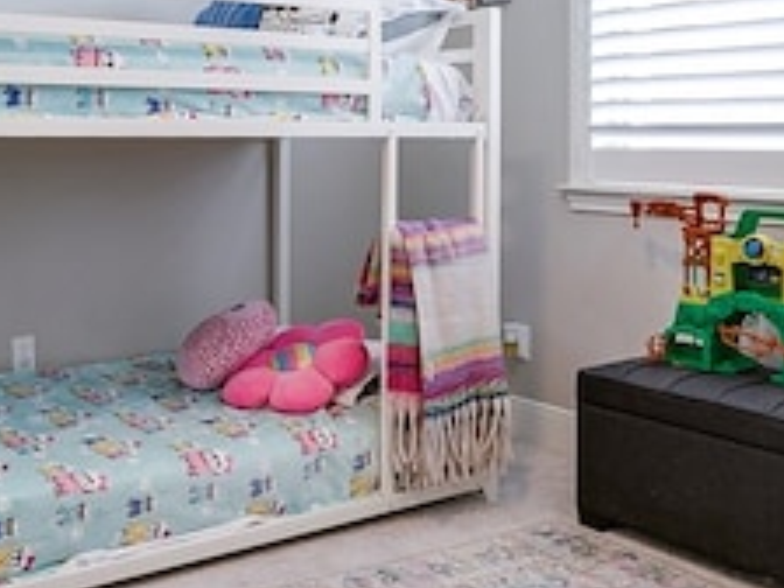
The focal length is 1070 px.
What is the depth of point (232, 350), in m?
3.022
